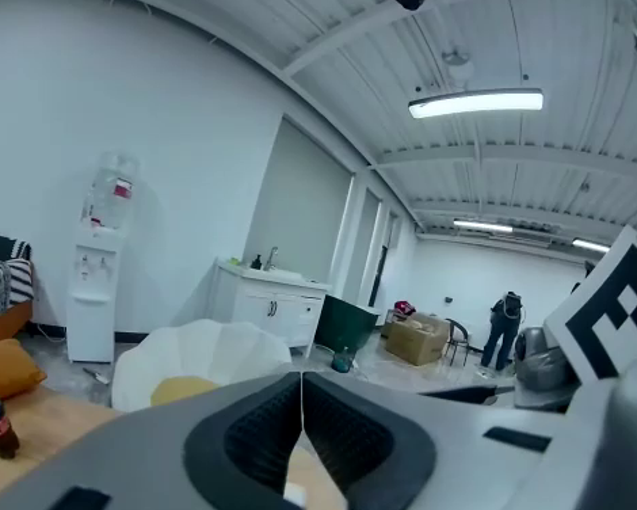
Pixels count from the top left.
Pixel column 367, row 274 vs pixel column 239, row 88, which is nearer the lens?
pixel column 239, row 88

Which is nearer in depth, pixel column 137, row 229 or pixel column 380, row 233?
pixel column 137, row 229

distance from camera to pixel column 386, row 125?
about 2.3m

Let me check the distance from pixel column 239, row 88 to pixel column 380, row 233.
about 3.1m

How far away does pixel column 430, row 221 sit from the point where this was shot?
about 4.5m

